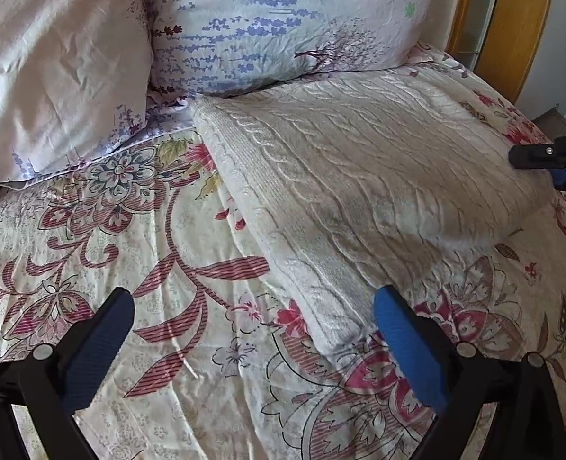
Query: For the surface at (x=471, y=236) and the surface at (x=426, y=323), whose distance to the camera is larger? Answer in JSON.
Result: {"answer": "surface at (x=471, y=236)"}
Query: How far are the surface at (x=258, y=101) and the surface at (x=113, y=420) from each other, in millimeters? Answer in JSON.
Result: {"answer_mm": 286}
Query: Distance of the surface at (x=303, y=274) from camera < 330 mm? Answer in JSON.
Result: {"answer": true}
